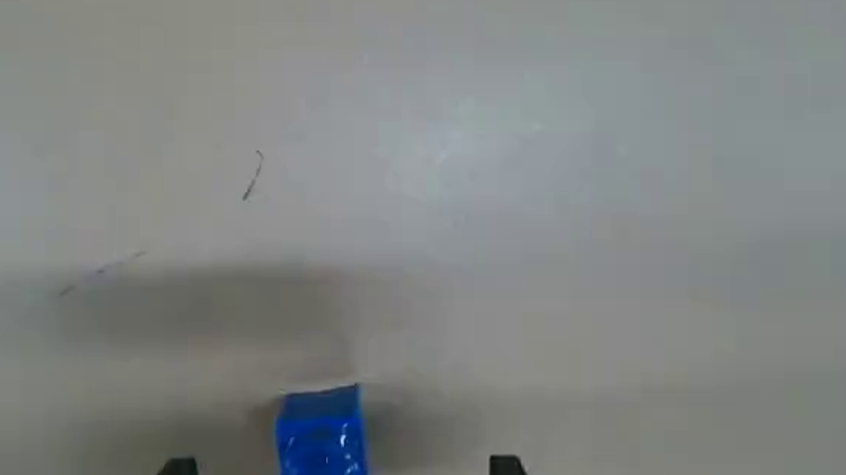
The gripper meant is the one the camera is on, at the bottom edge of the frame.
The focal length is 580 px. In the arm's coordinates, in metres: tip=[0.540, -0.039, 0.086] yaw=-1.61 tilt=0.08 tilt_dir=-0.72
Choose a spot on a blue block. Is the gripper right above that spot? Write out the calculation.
Blue block: at (320, 451)
Going straight down, the gripper lands at: (349, 417)
Error right in the picture ~ -0.010 m
Error up in the picture ~ -0.008 m
Picture right, in the arm's axes = (cos(yaw), sin(yaw)) = (cos(-1.61), sin(-1.61)) = (-0.039, -0.999)
Picture up, in the arm's axes = (-sin(yaw), cos(yaw)) = (0.999, -0.039)
Move = error right * picture right + error up * picture up = -0.010 * (-0.039, -0.999) + (-0.008) * (0.999, -0.039) = (-0.008, 0.010) m
Goal = tip + move = (0.540, -0.039) + (-0.008, 0.010) = (0.532, -0.029) m
Distance to move = sqrt((-0.008)**2 + 0.010**2) = 0.013 m
Lined up (within 0.02 m)? 0.013 < 0.02, so yes
